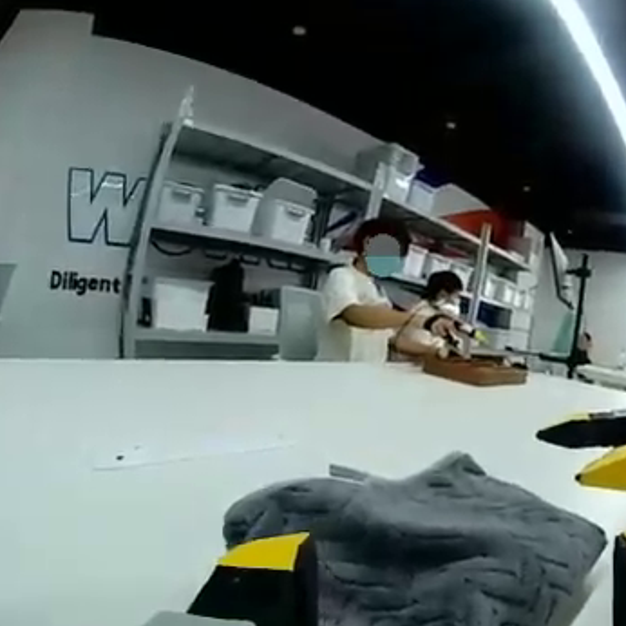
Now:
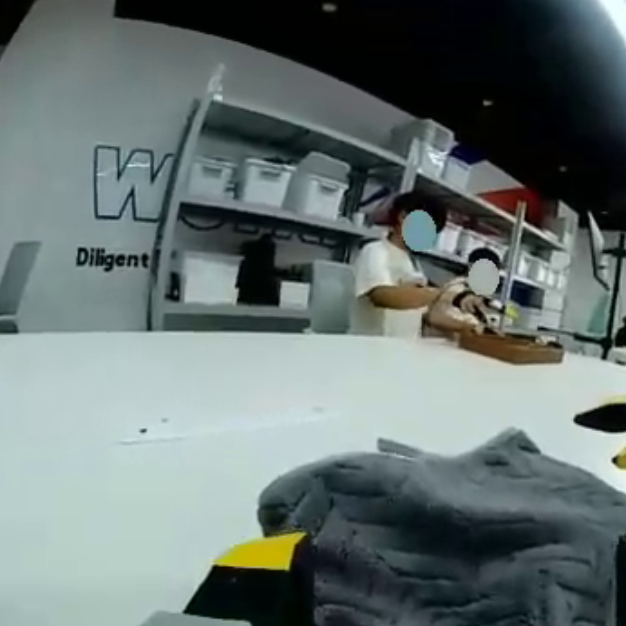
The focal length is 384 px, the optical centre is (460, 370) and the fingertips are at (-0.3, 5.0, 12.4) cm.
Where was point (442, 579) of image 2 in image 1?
[380, 587]
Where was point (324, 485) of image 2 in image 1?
[278, 506]
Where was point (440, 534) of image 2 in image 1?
[379, 548]
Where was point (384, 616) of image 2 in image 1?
[329, 617]
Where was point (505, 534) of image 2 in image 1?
[436, 548]
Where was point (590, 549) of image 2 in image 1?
[516, 561]
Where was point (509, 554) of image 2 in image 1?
[440, 566]
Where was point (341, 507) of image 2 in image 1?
[293, 524]
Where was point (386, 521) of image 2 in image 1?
[333, 537]
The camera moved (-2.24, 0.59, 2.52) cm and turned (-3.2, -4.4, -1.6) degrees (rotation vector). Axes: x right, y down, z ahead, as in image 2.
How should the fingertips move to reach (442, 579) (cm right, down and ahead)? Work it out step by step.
Match in image 1: (380, 587)
Lens distortion: too large to triangulate
Depth ≈ 15.7 cm
Right of the camera ≈ -0.8 cm
Down from the camera ≈ 9.6 cm
Offset = (right, down, depth) - fingertips = (-0.8, 9.6, 15.7) - (-0.3, 5.0, 12.4) = (-0.5, 4.6, 3.3) cm
Between the fingers? no
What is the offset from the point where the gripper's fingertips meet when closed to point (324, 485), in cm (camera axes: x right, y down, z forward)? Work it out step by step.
Match in image 1: (278, 506)
Lens distortion: too large to triangulate
Depth ≈ 18.1 cm
Right of the camera ≈ -6.9 cm
Down from the camera ≈ 5.9 cm
Offset = (right, down, depth) - fingertips = (-6.9, 5.9, 18.1) - (-0.3, 5.0, 12.4) = (-6.6, 0.9, 5.7) cm
Between the fingers? no
